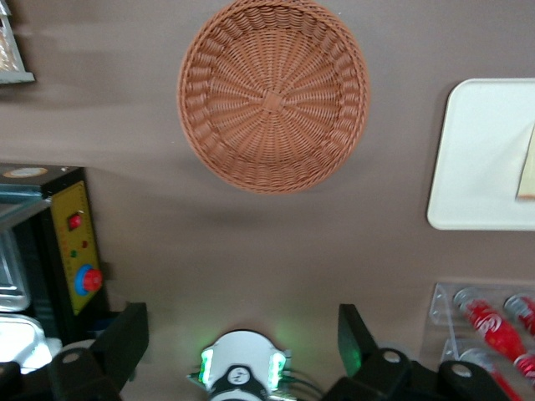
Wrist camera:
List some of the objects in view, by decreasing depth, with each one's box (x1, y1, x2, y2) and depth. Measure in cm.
- clear plastic bin: [420, 282, 535, 400], 71.0 cm
- red Coca-Cola bottle: [454, 287, 535, 386], 58.6 cm
- black and yellow machine: [0, 163, 149, 400], 55.8 cm
- white plastic tray: [427, 79, 535, 231], 54.5 cm
- round wicker basket: [177, 0, 369, 194], 52.8 cm

